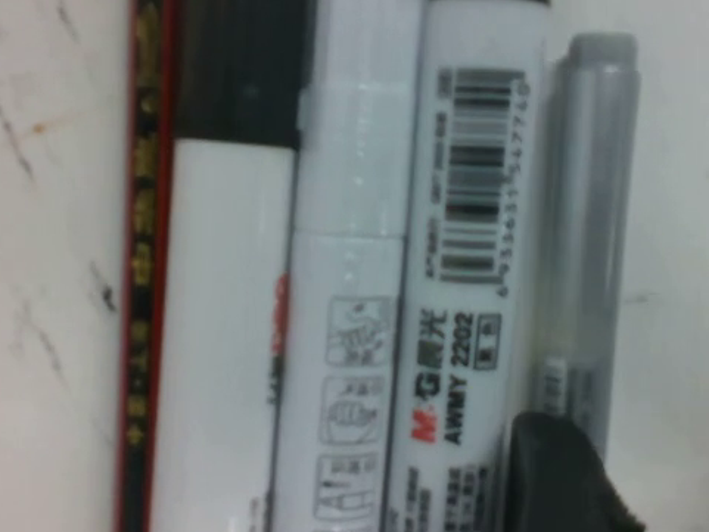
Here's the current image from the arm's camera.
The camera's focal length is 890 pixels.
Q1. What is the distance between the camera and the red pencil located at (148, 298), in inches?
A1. about 4.8 inches

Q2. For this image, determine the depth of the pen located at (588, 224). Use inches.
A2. about 4.5 inches

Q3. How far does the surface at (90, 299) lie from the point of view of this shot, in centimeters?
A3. about 12.6 centimeters

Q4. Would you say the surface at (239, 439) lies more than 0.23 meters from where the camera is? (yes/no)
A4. no

